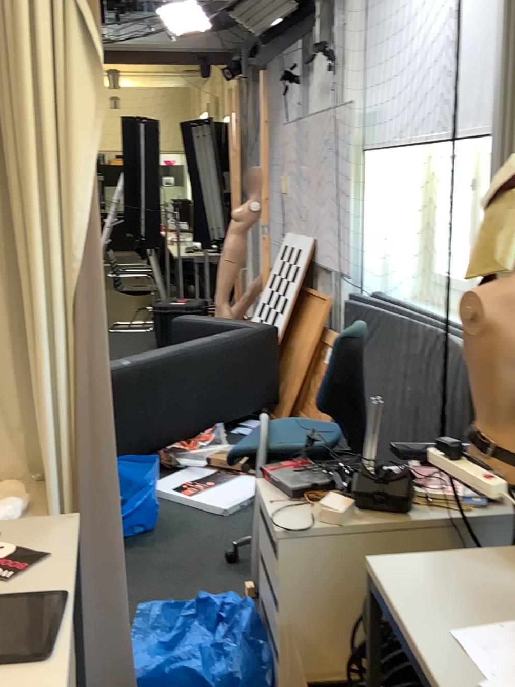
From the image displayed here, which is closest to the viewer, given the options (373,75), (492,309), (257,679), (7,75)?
(492,309)

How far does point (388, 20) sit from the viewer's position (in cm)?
410

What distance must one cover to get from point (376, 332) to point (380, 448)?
74 centimetres

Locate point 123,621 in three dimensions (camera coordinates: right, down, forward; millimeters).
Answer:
(-403, 833, 2487)

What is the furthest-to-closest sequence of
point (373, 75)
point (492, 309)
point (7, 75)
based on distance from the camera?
point (373, 75), point (7, 75), point (492, 309)

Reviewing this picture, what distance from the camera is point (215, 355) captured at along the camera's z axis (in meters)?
4.95

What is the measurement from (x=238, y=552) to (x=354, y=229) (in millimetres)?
2052

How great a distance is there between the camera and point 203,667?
2.52m

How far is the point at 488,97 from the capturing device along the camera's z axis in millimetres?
3154

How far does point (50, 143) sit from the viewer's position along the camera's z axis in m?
2.19

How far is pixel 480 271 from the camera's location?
2082 mm

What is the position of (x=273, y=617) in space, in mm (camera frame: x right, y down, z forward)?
(46, 796, 2405)

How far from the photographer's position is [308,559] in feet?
7.88

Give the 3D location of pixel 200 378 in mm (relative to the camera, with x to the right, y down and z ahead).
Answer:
(-340, 209, 4869)

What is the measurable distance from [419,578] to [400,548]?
0.65 metres

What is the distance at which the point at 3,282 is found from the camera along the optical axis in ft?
7.96

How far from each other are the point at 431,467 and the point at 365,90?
2.68 m

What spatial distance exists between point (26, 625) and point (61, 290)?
0.93 metres

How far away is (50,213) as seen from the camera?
2226mm

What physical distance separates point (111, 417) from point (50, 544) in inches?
95.0

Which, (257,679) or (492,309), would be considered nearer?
(492,309)
